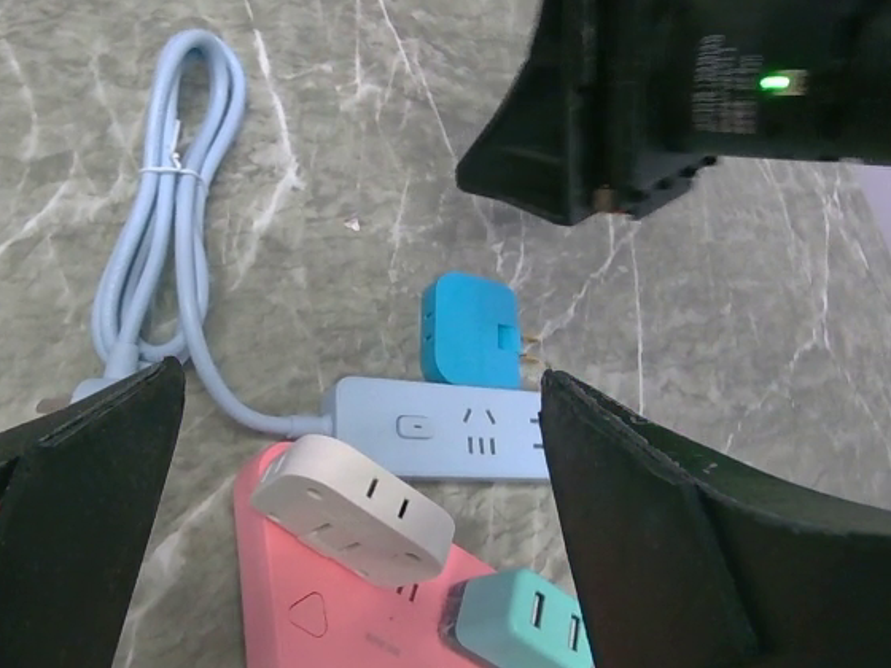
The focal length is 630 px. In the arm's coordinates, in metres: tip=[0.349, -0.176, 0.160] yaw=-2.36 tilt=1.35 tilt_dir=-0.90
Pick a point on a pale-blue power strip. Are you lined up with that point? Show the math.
Pale-blue power strip: pixel (435, 430)
Spot straight below the gripper: (231, 467)
Error right in the image ≈ 0.087 m
Error up in the image ≈ 0.024 m
Image right, in the arm's axes = (cos(yaw), sin(yaw)) = (cos(-2.36), sin(-2.36)) = (-0.710, -0.704)
Image up, in the arm's axes = (-sin(yaw), cos(yaw)) = (0.704, -0.710)
Move = error right · image right + error up · image up = 0.087 · (-0.710, -0.704) + 0.024 · (0.704, -0.710) = (-0.045, -0.078) m
New position = tip + move = (0.349, -0.176) + (-0.045, -0.078) = (0.304, -0.254) m
Distance to move = √((-0.045)² + (-0.078)²) = 0.090 m
Lined up (within 0.02 m)? 0.090 ≥ 0.02, so no
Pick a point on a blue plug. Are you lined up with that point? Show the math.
Blue plug: pixel (470, 331)
Spot straight below the gripper: (231, 467)
Error right in the image ≈ 0.118 m
Error up in the image ≈ 0.083 m
Image right, in the arm's axes = (cos(yaw), sin(yaw)) = (cos(-2.36), sin(-2.36)) = (-0.710, -0.704)
Image up, in the arm's axes = (-sin(yaw), cos(yaw)) = (0.704, -0.710)
Move = error right · image right + error up · image up = 0.118 · (-0.710, -0.704) + 0.083 · (0.704, -0.710) = (-0.025, -0.142) m
New position = tip + move = (0.349, -0.176) + (-0.025, -0.142) = (0.324, -0.318) m
Distance to move = √((-0.025)² + (-0.142)²) = 0.144 m
Lined up (within 0.02 m)? 0.144 ≥ 0.02, so no
